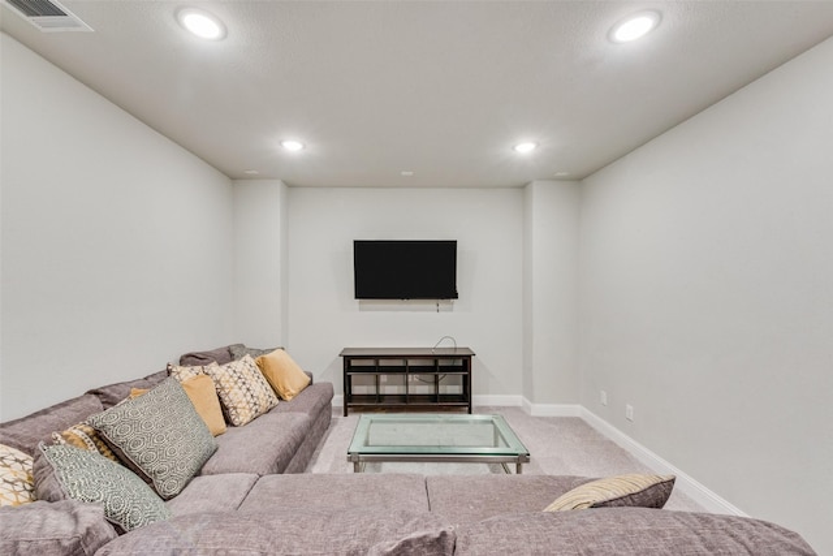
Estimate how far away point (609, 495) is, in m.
1.019
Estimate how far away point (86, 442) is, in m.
1.483
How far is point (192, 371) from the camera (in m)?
2.342
